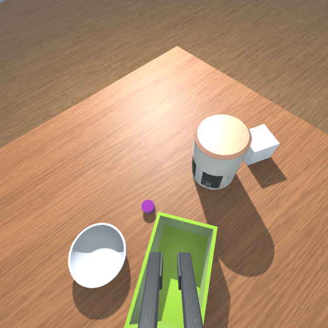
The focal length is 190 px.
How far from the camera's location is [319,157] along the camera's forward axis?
1.112ft

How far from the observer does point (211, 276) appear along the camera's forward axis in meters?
0.268

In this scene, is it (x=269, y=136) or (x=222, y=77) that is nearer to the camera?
(x=269, y=136)

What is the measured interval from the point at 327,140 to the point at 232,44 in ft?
6.317

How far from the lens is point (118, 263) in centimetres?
27.8

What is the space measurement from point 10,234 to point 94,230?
158 mm

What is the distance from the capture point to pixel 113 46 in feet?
6.764

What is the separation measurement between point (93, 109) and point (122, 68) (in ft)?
5.378

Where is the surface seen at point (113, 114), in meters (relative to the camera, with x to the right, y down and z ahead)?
(-0.116, -0.112, 0.438)

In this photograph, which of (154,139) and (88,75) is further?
(88,75)

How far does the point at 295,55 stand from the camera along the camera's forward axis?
170.9 cm

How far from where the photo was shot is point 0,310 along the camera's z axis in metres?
0.273

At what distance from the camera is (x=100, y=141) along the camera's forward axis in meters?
0.403

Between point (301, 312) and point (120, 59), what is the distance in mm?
2199

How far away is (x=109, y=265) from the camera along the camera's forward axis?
0.931 ft

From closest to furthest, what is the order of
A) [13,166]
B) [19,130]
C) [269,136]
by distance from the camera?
1. [269,136]
2. [13,166]
3. [19,130]

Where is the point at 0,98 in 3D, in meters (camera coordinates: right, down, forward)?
(-1.553, -0.620, 1.817)
